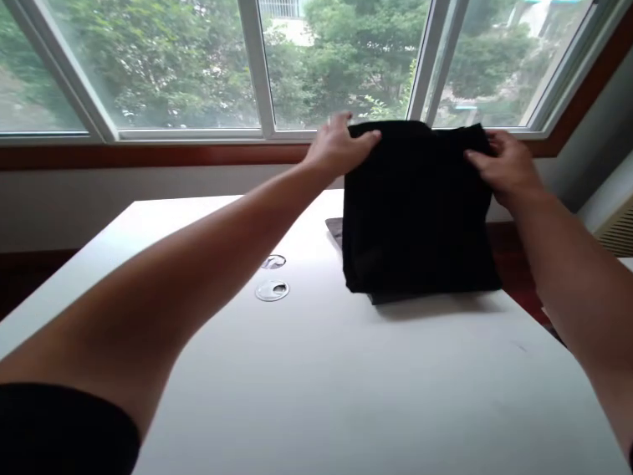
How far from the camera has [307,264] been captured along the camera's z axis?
1.997 ft

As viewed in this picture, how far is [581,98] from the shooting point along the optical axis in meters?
1.165

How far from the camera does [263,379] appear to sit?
410mm

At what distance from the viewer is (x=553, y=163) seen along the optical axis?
1409 mm

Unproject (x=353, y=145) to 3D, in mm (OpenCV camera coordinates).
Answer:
(44, -141, 289)

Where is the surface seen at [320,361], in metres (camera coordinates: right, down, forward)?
(0.008, 0.244, 0.409)

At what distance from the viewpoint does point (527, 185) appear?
282 millimetres

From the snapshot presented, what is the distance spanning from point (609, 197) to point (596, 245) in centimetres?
176.7

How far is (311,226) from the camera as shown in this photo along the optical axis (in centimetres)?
74.7

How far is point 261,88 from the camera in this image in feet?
3.416

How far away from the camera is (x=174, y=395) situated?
427mm

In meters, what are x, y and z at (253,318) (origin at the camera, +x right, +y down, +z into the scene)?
(-0.109, 0.188, 0.485)

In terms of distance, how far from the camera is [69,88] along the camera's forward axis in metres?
1.021
